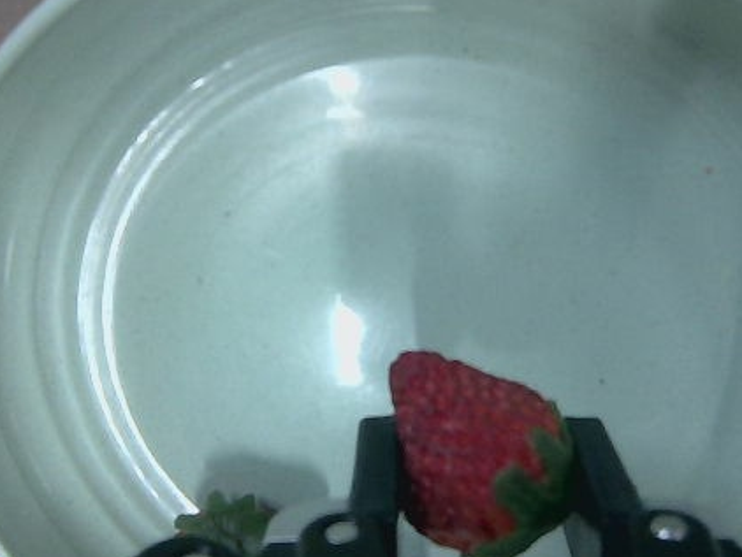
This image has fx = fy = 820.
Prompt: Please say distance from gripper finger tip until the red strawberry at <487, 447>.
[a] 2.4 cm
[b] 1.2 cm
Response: [a]

